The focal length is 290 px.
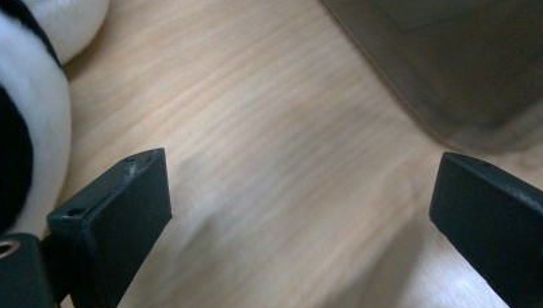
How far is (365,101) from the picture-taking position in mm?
134

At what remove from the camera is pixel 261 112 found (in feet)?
0.439

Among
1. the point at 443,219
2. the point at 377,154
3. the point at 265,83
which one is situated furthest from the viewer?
the point at 265,83

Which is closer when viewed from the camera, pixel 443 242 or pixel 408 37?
pixel 443 242

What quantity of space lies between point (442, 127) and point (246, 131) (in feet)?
0.277

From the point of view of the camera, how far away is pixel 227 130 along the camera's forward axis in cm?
13.0

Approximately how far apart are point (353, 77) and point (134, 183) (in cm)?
10.9

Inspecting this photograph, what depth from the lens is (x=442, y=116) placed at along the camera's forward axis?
0.416 ft

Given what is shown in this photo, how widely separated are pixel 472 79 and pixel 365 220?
0.287 feet

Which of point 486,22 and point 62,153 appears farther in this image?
point 486,22

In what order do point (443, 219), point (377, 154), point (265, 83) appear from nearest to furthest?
point (443, 219) → point (377, 154) → point (265, 83)

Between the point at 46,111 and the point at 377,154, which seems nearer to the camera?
the point at 46,111

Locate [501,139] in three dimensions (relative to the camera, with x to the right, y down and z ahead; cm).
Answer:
(9.6, -0.6, 12.1)

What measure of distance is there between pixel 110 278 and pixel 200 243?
45mm

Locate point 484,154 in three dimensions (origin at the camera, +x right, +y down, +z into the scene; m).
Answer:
(0.087, 0.000, 0.118)

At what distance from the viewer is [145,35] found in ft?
0.532

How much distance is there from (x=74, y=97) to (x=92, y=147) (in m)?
0.033

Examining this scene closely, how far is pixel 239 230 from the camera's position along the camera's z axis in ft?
0.360

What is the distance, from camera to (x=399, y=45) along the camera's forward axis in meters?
0.147

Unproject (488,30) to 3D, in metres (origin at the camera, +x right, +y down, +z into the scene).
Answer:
(0.111, -0.063, 0.148)

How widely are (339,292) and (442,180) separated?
0.162ft

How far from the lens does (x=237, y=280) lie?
0.102m

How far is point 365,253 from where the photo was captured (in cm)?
10.4
